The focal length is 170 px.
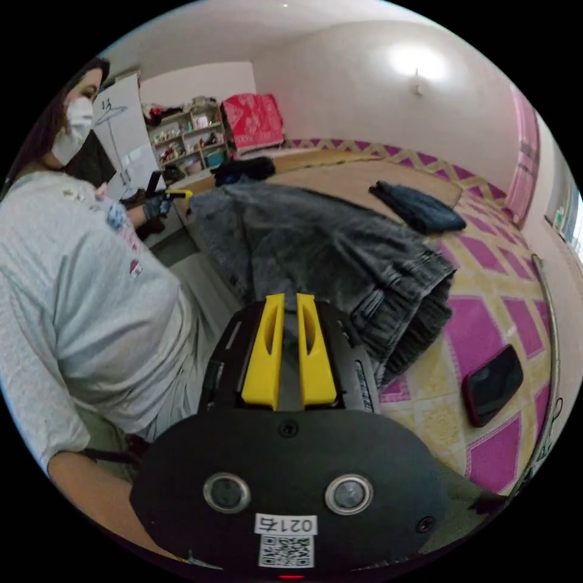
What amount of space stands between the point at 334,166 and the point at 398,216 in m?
0.950

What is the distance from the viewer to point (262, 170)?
0.854 m

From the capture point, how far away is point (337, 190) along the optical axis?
0.713 meters

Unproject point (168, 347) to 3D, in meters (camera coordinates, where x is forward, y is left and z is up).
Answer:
(0.396, 0.349, -0.147)

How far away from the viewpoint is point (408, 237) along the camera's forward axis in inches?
14.81

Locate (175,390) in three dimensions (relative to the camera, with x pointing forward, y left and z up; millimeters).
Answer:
(394, 348, -285)

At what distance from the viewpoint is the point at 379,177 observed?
35.15 inches

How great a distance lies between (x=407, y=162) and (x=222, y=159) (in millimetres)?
2990

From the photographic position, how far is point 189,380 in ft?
1.411

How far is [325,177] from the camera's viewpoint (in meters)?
0.879

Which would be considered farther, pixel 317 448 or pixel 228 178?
pixel 228 178

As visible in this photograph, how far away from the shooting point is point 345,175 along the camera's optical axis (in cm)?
91.3

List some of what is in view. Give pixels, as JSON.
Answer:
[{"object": "purple patterned mat", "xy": [497, 291]}]

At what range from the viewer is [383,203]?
0.595 m

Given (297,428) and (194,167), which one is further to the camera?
(194,167)

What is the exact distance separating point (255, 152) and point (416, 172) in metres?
2.506

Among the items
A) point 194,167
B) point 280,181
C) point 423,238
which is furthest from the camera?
point 194,167

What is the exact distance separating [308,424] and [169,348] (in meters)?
0.509
